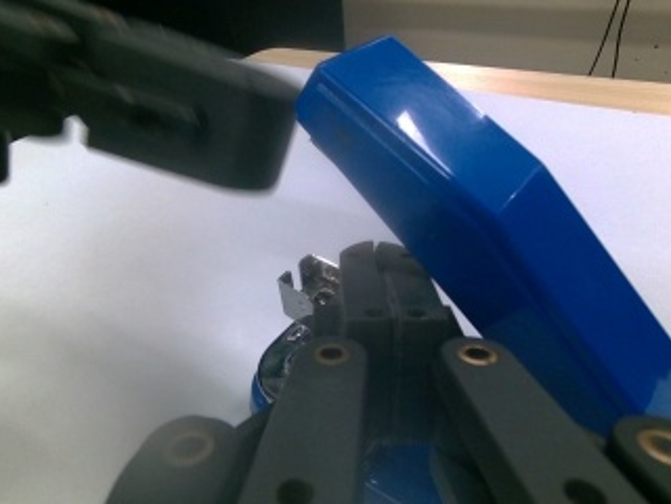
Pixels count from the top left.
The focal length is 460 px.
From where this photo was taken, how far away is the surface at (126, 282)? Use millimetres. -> Roughly 206 millimetres.
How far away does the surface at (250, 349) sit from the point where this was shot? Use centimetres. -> Around 16.6 centimetres.
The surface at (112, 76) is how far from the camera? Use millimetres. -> The depth is 88 millimetres.
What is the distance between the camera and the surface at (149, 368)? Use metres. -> Its depth is about 0.166 metres.
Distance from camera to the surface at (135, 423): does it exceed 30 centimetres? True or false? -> False.
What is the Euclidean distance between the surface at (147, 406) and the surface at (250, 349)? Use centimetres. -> That's roughly 3.9 centimetres.
